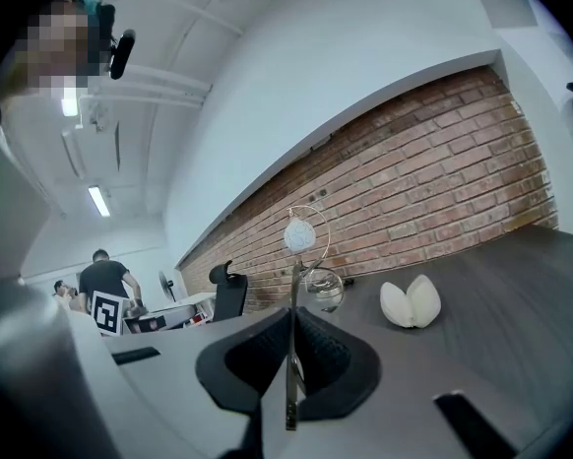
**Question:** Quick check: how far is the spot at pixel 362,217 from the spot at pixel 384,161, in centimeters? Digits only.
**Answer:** 26.2

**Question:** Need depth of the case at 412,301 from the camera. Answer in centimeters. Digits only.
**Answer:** 26.4

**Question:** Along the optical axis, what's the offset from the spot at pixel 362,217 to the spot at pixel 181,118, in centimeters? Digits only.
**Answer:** 103.2

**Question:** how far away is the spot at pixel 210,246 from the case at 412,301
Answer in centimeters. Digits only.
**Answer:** 195.6

